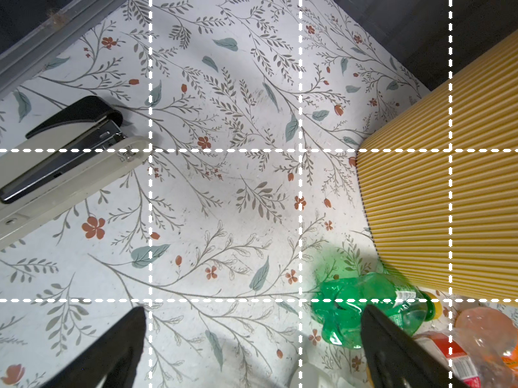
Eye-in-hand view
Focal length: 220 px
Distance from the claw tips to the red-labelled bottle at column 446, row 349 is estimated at 24.7 cm.
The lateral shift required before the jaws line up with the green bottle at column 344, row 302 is 8.7 cm right.
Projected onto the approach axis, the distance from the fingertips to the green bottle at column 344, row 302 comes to 7.5 cm.
